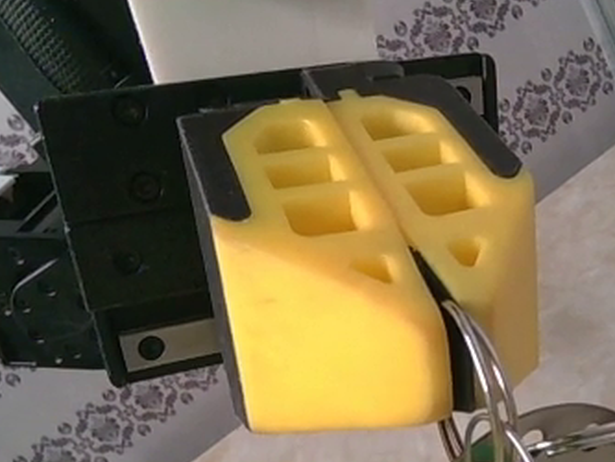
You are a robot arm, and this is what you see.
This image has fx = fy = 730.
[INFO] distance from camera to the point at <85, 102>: 15 cm
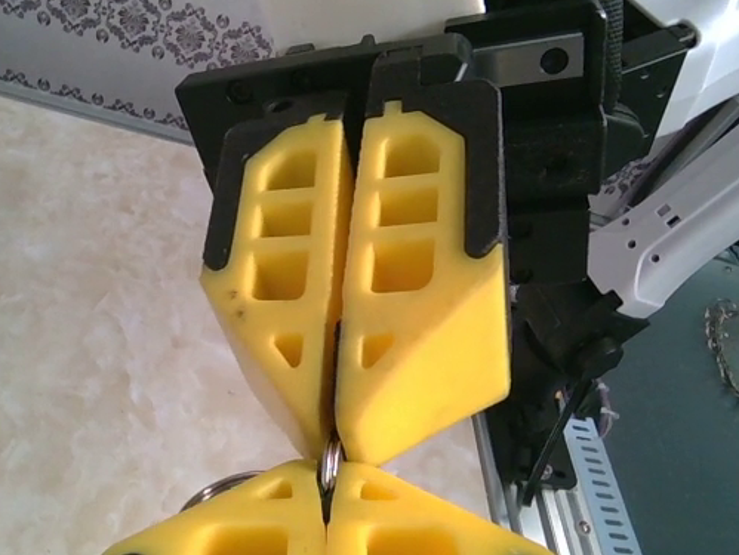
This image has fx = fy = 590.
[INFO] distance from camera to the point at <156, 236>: 50 cm
